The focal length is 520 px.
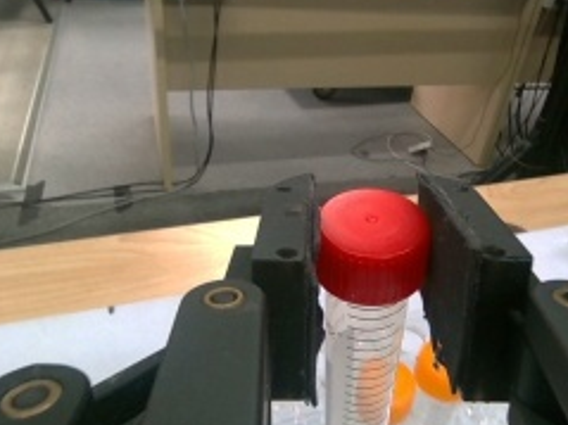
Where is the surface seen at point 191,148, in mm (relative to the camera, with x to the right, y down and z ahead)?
(-326, -229, 1862)

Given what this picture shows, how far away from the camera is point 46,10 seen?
9.680ft

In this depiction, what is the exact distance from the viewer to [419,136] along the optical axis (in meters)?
2.118

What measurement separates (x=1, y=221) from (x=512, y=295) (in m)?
1.620

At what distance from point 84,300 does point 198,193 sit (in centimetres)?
129.2

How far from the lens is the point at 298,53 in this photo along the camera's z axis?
150.3 centimetres

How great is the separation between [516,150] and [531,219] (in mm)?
1126

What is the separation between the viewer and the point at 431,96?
220.1cm

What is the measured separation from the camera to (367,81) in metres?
1.624

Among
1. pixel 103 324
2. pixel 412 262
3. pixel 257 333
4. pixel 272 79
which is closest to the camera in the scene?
pixel 257 333

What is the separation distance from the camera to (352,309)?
0.314ft

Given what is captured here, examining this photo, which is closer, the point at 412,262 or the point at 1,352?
the point at 412,262

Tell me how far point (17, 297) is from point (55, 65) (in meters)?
2.390

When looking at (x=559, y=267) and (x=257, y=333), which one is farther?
(x=559, y=267)

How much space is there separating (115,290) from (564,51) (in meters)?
1.387

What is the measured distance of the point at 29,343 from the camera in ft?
1.044

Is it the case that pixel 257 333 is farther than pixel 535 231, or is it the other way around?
pixel 535 231

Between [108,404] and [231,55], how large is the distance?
4.790 feet

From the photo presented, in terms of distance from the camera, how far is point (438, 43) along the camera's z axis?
159.5 centimetres

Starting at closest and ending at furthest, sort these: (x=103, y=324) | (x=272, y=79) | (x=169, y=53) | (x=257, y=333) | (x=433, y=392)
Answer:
(x=257, y=333) < (x=433, y=392) < (x=103, y=324) < (x=169, y=53) < (x=272, y=79)

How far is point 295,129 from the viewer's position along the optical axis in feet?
6.849

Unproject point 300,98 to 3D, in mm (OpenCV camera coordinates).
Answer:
(80, -519, 2350)

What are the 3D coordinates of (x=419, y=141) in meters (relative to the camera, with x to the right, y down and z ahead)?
(0.555, -0.291, 2.076)
